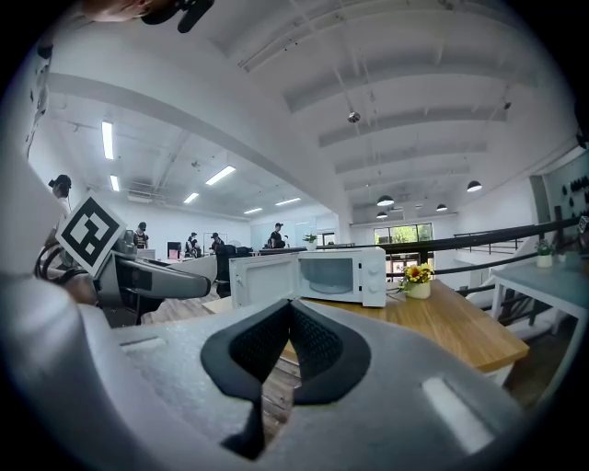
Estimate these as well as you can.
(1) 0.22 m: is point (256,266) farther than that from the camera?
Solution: yes
